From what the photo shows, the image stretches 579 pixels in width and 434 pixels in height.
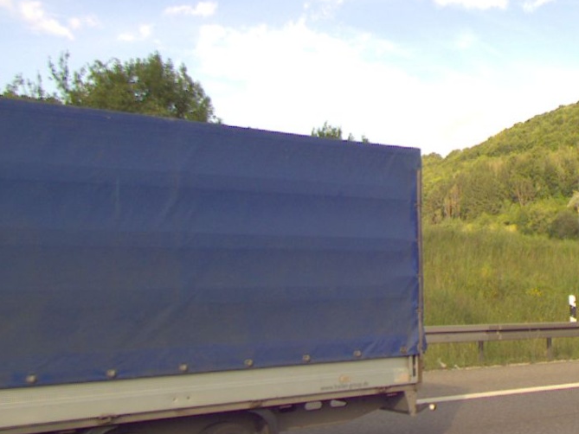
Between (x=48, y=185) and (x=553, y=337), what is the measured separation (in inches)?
557

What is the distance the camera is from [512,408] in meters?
9.55

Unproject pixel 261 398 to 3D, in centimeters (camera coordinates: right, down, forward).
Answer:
(-19, 123, 608)

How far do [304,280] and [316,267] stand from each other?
0.44ft

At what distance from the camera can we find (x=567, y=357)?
52.2 feet

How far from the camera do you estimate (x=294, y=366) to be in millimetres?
6250

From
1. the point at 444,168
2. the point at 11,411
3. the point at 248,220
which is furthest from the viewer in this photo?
the point at 444,168

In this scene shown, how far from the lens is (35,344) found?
532 cm

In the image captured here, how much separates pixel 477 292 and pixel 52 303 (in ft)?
60.5

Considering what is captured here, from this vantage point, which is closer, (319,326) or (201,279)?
(201,279)

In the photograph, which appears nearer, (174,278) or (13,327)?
(13,327)

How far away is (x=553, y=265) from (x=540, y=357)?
33.7 feet

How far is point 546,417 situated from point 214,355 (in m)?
4.64

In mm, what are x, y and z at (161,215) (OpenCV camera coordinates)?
(-811, 1, 5770)

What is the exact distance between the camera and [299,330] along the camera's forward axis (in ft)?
20.6

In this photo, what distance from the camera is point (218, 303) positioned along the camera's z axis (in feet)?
19.4

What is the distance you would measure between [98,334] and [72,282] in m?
0.34

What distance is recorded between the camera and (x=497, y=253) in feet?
85.8

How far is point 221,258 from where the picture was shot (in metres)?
5.98

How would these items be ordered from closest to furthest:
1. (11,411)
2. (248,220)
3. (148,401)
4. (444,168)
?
(11,411) → (148,401) → (248,220) → (444,168)

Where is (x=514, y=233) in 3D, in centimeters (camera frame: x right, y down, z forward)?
(776, 53, 2895)

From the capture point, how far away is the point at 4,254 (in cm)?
523

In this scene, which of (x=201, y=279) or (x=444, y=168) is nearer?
(x=201, y=279)
